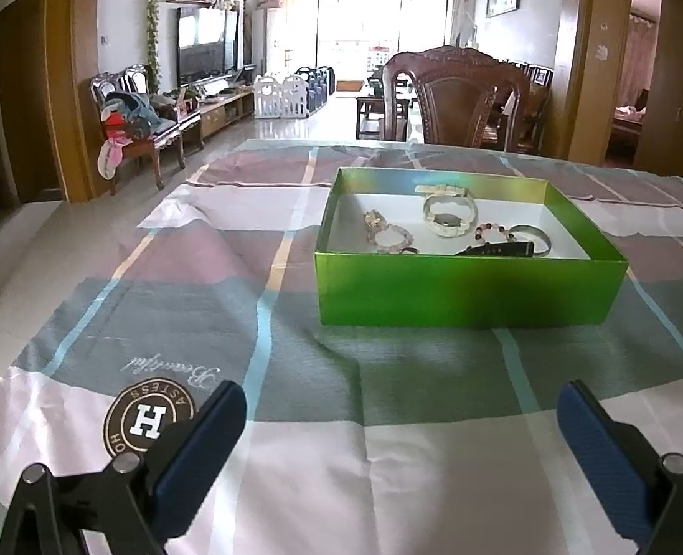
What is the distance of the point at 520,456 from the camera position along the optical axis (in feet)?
0.699

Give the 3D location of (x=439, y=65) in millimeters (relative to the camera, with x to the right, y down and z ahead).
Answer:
(270, -626, 978)

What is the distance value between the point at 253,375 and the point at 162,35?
424.0 centimetres

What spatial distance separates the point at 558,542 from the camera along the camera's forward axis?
15.7 cm

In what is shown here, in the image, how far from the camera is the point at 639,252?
41.9 cm

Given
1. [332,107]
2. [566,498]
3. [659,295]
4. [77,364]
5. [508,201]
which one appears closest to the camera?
[566,498]

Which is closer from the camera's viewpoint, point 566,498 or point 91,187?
point 566,498

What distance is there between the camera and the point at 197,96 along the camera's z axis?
3.490 m

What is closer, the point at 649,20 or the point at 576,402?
the point at 576,402

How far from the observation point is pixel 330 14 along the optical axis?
489.0 centimetres

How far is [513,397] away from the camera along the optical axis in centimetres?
25.4

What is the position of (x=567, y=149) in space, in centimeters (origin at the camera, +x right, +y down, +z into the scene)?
(139.1, -81.3, 200.1)

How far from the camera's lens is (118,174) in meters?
2.863

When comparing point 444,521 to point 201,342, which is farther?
point 201,342

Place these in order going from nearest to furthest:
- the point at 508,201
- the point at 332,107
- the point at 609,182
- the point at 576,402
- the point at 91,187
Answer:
1. the point at 576,402
2. the point at 508,201
3. the point at 609,182
4. the point at 91,187
5. the point at 332,107

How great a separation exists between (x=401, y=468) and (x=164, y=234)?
41.5 cm

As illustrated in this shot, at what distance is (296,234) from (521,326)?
28.0 centimetres

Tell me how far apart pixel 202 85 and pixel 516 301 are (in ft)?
14.968

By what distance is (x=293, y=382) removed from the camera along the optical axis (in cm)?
27.7

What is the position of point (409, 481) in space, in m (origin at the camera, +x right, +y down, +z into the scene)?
(0.038, 0.125, 0.208)

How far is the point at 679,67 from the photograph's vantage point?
1.830m

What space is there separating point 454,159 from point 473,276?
50.1 centimetres

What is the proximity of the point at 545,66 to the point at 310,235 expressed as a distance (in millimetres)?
2989
